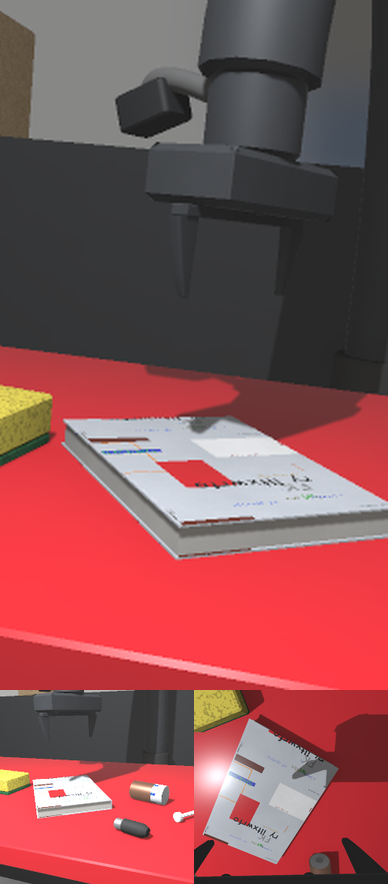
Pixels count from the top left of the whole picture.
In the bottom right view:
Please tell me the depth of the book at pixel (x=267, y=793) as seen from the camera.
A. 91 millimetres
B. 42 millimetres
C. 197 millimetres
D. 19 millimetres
C
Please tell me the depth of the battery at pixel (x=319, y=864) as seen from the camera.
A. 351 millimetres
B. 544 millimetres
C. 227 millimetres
C
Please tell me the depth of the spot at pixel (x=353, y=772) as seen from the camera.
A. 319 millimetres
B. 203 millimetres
B
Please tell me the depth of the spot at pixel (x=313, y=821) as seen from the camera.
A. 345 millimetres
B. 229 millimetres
B
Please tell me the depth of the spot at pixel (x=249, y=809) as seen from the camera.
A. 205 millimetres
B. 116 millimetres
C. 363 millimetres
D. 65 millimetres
A
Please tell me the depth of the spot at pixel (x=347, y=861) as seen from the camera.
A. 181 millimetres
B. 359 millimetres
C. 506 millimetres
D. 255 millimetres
D
